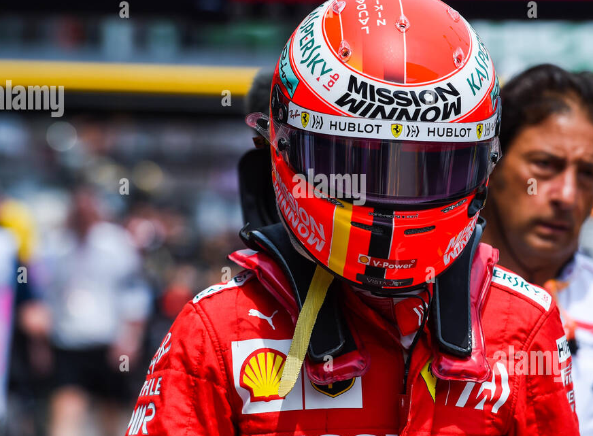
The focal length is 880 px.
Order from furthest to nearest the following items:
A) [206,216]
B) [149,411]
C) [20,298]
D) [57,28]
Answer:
1. [206,216]
2. [57,28]
3. [20,298]
4. [149,411]

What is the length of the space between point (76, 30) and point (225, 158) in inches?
846

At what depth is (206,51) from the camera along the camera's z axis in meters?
7.45

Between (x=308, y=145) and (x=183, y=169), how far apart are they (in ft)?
103

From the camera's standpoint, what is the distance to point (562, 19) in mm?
4277

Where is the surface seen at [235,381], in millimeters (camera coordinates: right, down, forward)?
(-109, 294, 1597)

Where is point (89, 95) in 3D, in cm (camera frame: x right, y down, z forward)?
(-168, -100, 727)

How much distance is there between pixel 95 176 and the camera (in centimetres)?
1826

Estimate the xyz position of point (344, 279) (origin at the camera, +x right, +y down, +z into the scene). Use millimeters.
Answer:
(89, 114, 1645)

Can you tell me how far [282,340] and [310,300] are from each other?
3.6 inches

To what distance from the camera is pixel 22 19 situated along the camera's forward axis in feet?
16.3

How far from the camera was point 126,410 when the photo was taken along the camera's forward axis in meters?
7.67

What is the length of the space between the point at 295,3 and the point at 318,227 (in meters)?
2.82

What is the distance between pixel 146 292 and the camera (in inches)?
290

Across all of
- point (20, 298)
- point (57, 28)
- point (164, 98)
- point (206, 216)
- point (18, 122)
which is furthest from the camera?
point (206, 216)

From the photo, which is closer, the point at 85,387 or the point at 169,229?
the point at 85,387

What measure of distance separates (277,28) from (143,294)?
2.59 metres

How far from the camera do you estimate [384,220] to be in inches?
64.2

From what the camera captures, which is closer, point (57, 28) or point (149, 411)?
point (149, 411)

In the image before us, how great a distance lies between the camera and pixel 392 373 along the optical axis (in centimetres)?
164

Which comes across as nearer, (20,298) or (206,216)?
(20,298)

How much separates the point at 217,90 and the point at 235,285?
5699mm

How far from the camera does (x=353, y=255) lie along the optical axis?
1623mm
